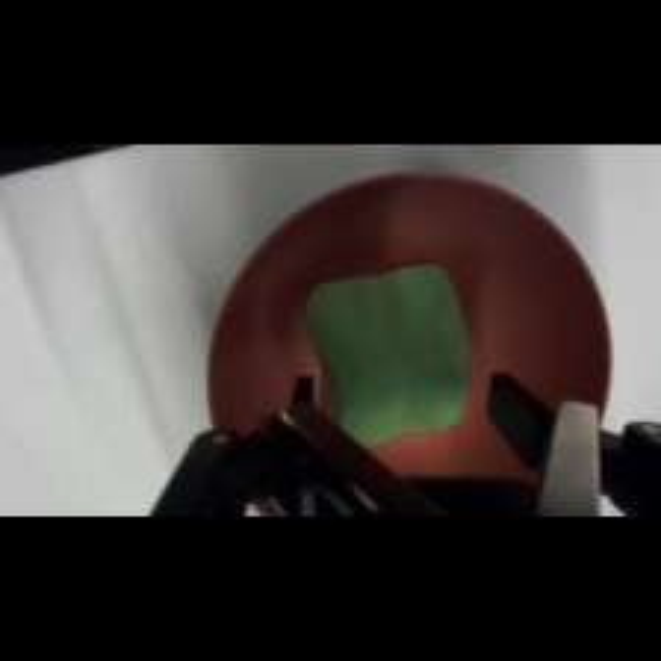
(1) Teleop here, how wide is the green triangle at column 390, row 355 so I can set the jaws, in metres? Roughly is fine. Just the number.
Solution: 0.08
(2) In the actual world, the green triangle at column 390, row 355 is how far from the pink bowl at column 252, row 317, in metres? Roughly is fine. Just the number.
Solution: 0.07
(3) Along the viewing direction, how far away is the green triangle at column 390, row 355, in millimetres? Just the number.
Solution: 182
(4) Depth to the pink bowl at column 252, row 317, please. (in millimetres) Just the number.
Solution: 163
